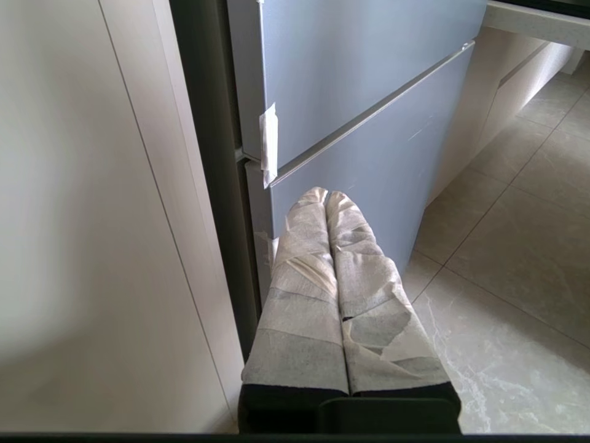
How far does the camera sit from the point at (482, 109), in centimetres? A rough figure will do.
Maybe 144 cm.
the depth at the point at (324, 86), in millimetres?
Maybe 513 mm.
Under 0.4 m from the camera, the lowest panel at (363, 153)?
nope
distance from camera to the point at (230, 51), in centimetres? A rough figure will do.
Close to 43 cm.
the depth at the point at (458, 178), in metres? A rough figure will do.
Looks like 1.76 m.
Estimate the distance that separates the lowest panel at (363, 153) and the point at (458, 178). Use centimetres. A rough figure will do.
About 125 cm, straight-line.
